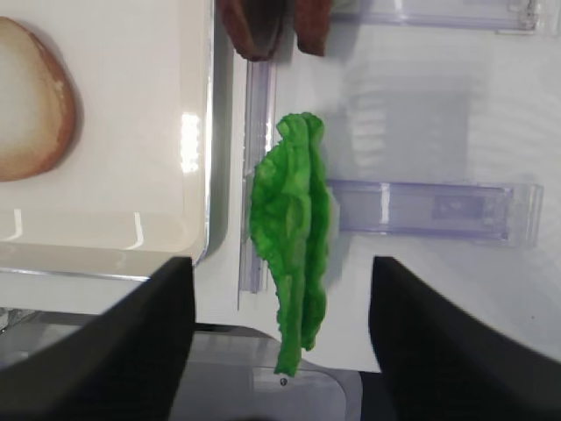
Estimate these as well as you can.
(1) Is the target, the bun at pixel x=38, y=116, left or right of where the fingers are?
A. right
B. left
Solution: B
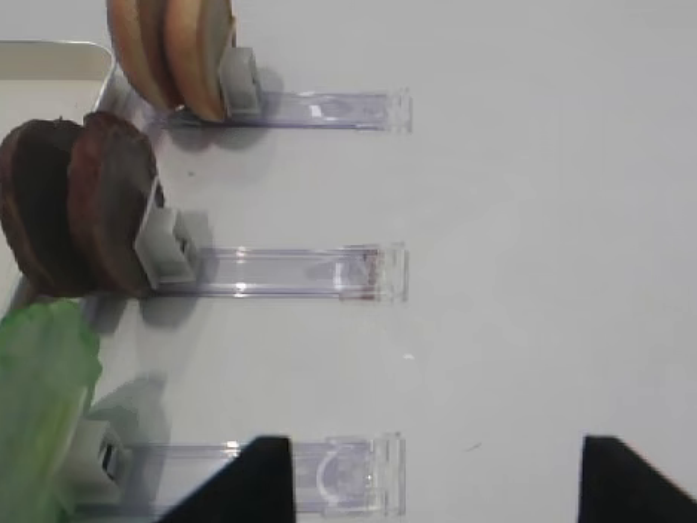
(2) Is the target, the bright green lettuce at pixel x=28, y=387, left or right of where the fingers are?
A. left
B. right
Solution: A
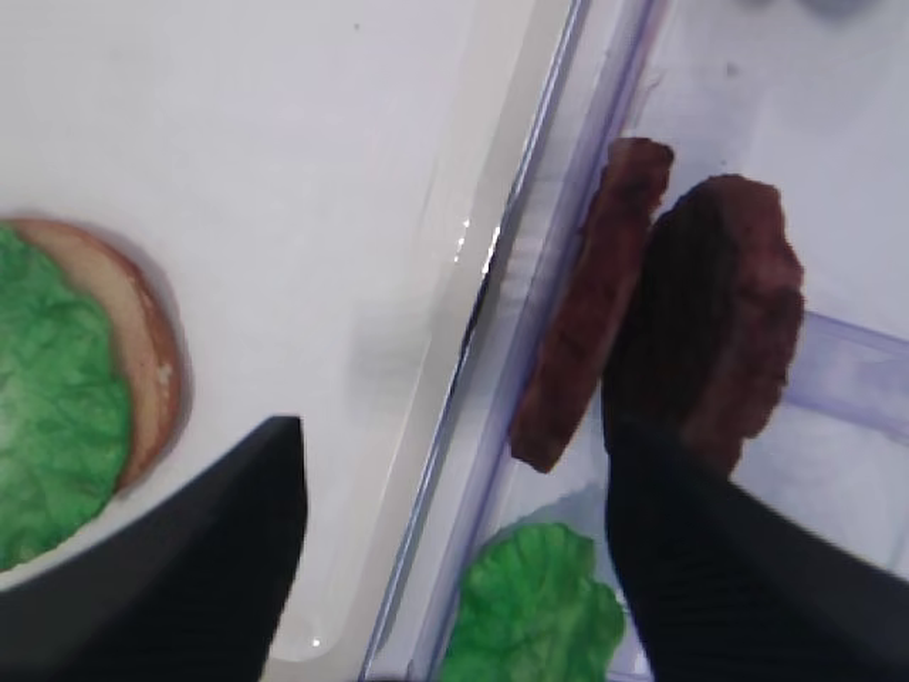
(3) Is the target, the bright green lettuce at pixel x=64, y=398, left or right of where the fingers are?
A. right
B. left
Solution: B
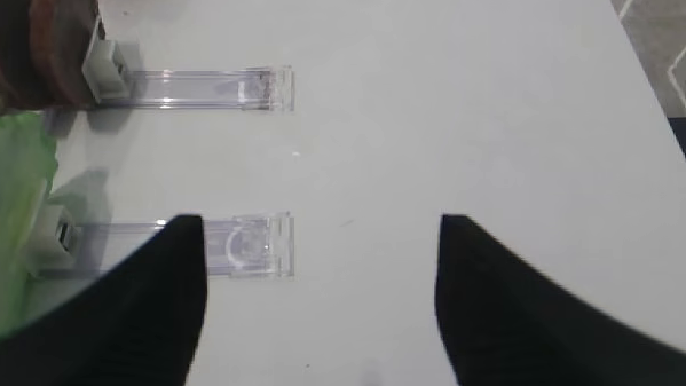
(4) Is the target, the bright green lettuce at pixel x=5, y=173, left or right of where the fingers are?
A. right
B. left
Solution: B
